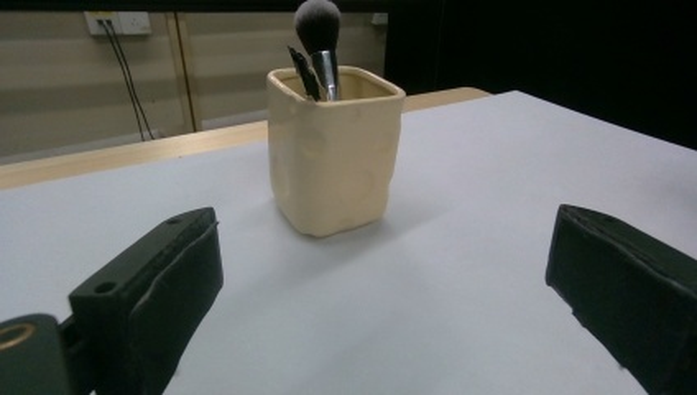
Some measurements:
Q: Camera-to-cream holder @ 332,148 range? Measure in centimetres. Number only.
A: 22.9
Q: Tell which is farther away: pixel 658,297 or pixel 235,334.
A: pixel 235,334
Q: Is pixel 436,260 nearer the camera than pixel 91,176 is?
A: Yes
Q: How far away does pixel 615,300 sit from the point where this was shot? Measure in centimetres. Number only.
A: 7.3
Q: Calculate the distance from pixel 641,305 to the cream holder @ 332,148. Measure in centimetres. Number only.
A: 18.2
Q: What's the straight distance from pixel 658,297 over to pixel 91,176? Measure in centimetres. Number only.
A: 38.7
